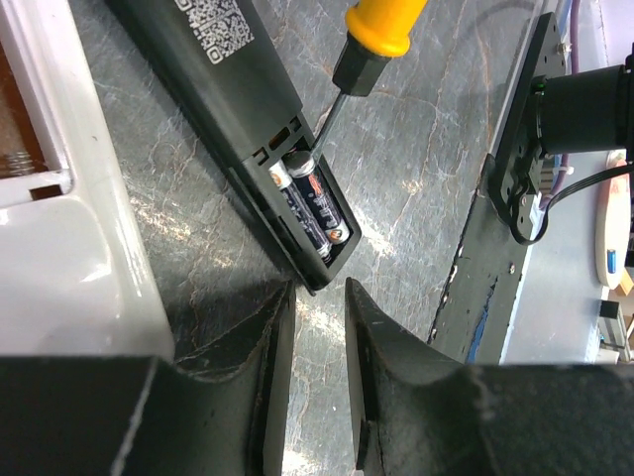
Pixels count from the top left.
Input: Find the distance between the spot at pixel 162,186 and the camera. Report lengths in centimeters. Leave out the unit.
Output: 11.6
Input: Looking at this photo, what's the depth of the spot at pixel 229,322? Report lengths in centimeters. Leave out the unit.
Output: 13.5
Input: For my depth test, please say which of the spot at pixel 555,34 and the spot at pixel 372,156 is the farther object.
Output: spot at pixel 555,34
